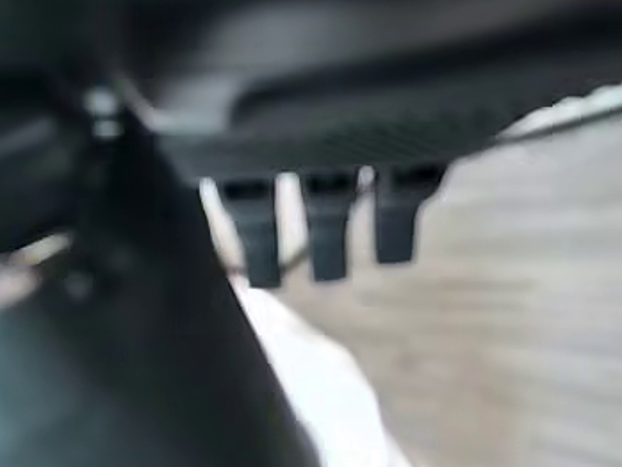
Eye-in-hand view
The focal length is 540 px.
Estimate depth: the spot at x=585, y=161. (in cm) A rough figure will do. 115 centimeters
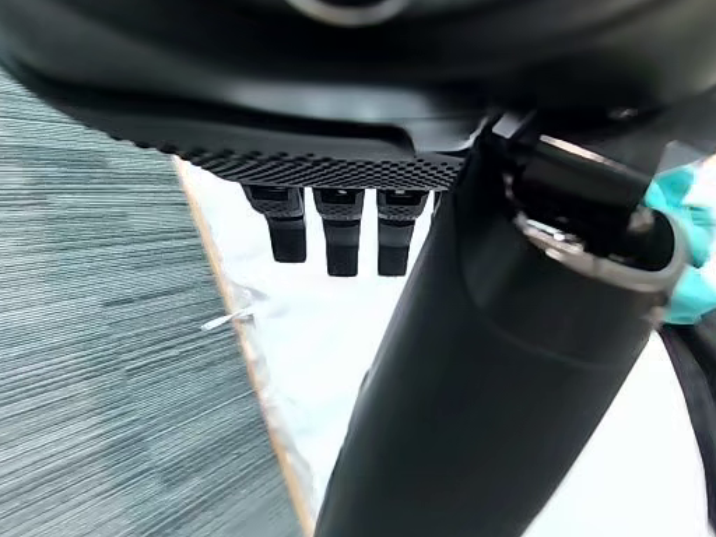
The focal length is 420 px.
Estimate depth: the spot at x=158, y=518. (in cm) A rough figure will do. 58 centimeters
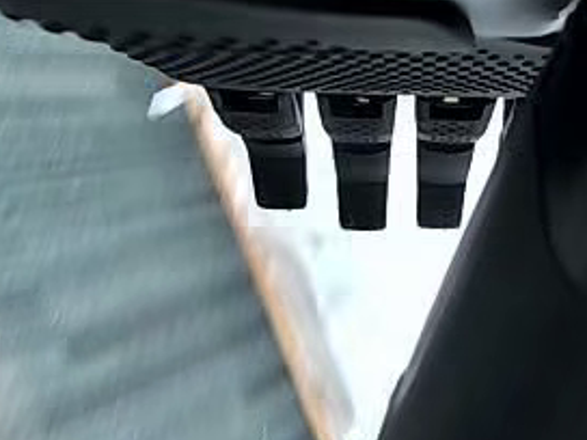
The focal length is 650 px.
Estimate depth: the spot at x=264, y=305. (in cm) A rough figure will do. 87 centimeters
